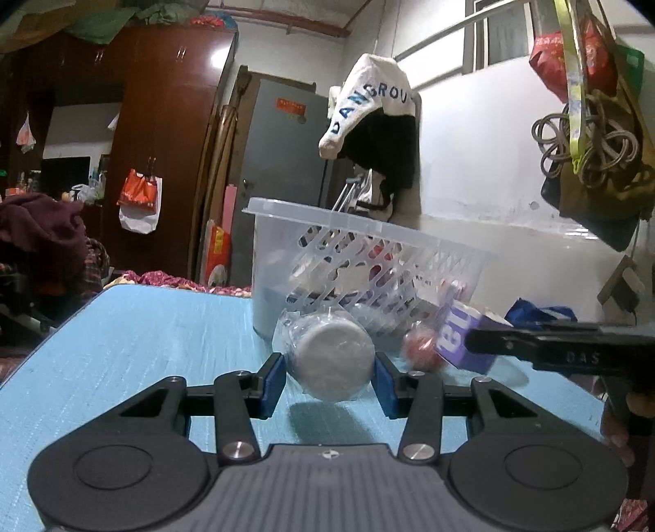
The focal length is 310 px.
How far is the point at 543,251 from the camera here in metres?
0.707

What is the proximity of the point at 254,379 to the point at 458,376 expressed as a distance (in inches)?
9.55

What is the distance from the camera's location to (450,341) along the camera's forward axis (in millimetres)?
224

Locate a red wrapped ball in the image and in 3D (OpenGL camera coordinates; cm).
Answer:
(419, 347), at (8.2, -5.1, -25.8)

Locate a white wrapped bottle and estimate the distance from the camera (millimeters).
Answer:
(334, 363), 138 millimeters

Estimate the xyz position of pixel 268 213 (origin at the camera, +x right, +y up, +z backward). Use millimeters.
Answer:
(-47, 61, -237)

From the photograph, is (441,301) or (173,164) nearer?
(441,301)

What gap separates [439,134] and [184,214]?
1.814m

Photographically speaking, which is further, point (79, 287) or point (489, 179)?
point (489, 179)

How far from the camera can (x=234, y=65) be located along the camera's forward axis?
2.234m

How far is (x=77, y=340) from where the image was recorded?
0.614 ft

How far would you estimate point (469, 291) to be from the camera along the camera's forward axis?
32.8 cm

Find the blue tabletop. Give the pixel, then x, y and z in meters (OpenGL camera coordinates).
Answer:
[135, 327], at (-0.178, -0.034, -0.242)

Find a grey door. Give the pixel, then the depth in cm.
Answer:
(281, 172), 252.1 cm

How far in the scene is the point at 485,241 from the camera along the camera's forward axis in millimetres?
934

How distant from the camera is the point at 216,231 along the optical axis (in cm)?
235.4

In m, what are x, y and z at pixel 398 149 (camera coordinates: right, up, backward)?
(0.333, 0.651, -1.285)

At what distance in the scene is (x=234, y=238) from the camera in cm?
254.7

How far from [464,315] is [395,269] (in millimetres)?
88

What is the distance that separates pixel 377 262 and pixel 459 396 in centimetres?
19.4

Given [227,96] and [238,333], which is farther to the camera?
[227,96]
